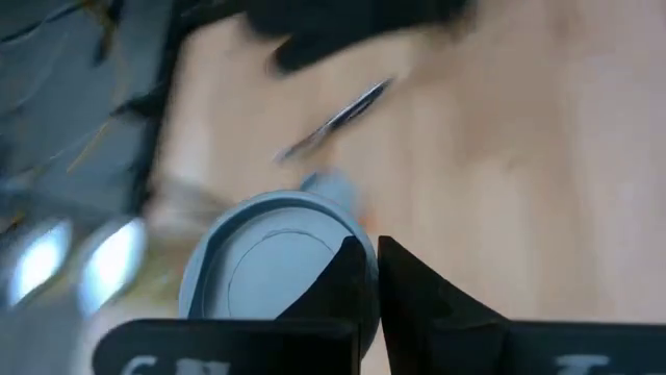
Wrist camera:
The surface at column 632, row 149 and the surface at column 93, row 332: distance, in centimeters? It comes to 56.9 centimeters.
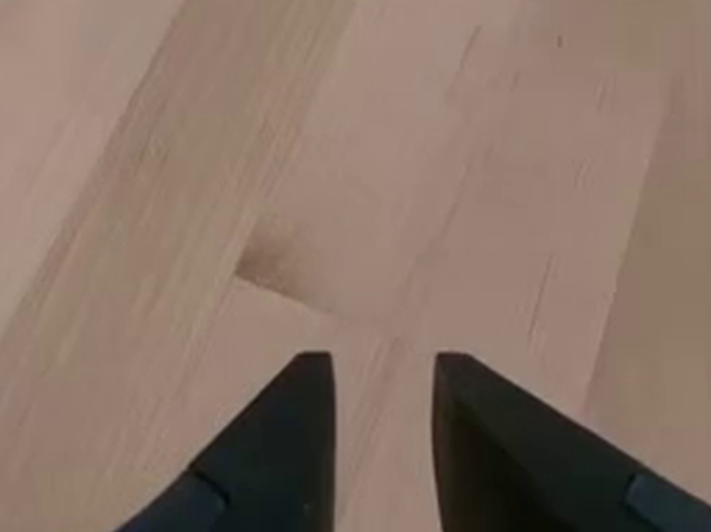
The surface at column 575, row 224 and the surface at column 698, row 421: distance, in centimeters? It comes to 6.0 centimeters.
